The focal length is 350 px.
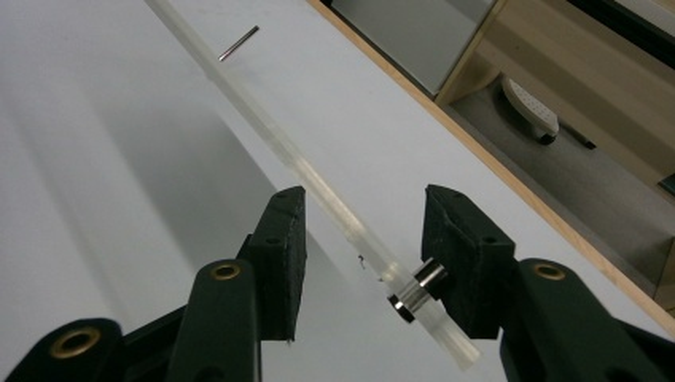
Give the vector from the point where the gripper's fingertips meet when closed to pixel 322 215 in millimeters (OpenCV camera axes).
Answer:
(-22, 16, 203)

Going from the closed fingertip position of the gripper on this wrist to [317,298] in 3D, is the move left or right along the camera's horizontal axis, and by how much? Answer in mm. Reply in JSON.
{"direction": "left", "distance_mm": 24}

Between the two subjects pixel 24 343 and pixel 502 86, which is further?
pixel 502 86

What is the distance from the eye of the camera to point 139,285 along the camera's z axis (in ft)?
0.769

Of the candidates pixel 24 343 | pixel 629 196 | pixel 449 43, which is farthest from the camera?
pixel 629 196

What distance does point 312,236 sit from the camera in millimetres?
300

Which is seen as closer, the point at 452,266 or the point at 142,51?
the point at 452,266

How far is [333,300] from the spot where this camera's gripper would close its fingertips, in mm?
177

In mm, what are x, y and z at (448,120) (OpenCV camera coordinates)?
(163, -103, 506)

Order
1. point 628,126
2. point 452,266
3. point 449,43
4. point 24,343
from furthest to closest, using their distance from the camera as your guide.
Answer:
point 449,43 > point 628,126 > point 24,343 > point 452,266

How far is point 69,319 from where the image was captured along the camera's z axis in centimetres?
21.2

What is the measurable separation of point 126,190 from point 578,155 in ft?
6.591

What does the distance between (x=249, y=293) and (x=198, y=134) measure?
301mm

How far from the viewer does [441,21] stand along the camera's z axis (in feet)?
4.529

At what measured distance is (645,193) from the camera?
1.691 metres

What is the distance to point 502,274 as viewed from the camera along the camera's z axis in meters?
0.073

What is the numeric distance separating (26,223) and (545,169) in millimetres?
1761

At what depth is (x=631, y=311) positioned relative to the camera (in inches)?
14.19

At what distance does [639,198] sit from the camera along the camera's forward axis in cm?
164.8

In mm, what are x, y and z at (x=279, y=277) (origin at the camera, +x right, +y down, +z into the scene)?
(-12, 18, 73)

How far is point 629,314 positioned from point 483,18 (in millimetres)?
1212

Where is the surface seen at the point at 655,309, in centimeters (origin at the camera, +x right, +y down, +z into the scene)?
(36.7, 13.7, 39.7)

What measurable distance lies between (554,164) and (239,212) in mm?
1718

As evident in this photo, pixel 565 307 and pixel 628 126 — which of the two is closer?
pixel 565 307

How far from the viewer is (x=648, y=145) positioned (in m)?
1.087

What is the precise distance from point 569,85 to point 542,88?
0.278 feet

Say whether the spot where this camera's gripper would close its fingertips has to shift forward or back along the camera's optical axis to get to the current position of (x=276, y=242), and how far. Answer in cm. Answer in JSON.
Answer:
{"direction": "back", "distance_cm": 3.8}
